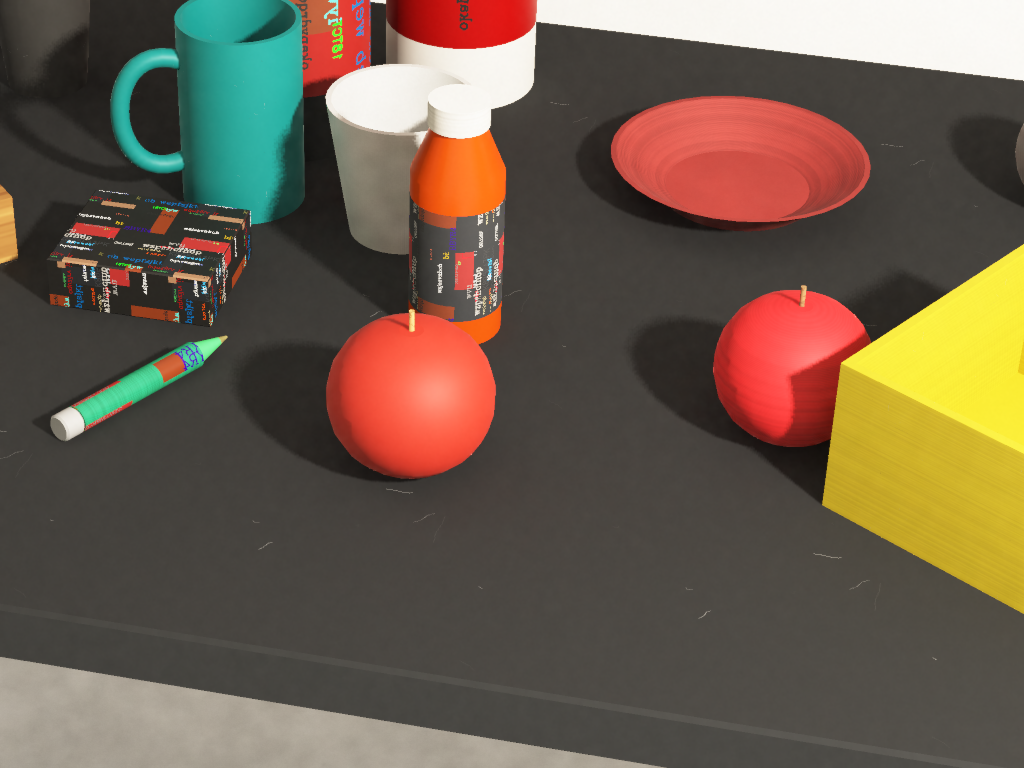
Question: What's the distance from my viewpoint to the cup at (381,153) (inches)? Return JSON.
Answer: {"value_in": 47.5}

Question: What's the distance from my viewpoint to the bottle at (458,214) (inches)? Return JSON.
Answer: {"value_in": 44.7}

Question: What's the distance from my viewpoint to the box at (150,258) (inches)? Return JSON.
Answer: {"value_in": 46.7}

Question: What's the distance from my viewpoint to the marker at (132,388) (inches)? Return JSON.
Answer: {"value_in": 44.1}

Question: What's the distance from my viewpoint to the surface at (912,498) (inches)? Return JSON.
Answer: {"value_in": 41.0}

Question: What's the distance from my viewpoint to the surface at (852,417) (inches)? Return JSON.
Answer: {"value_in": 41.2}

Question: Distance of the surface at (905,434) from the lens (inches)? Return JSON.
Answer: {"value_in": 40.5}

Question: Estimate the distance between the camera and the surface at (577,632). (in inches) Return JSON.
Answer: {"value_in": 39.5}

